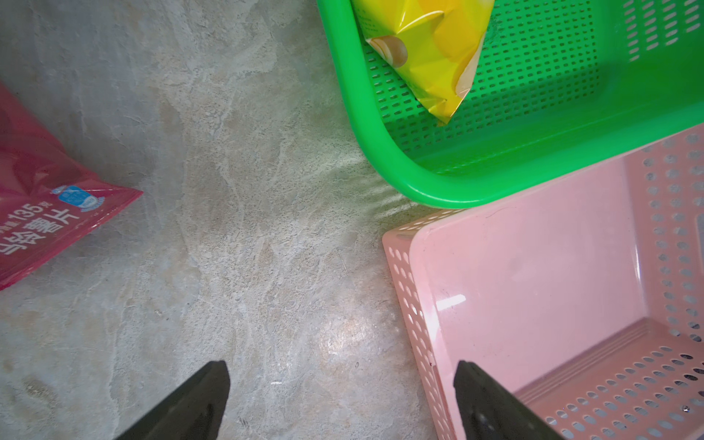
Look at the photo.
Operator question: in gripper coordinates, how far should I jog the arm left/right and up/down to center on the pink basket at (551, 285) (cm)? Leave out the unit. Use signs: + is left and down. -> -23.0, +8.7
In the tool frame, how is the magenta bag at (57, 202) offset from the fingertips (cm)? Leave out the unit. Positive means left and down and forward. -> +15.5, -4.0, +6.2
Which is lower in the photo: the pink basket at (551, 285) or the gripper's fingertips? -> the gripper's fingertips
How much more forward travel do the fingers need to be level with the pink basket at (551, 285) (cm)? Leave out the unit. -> 15.4
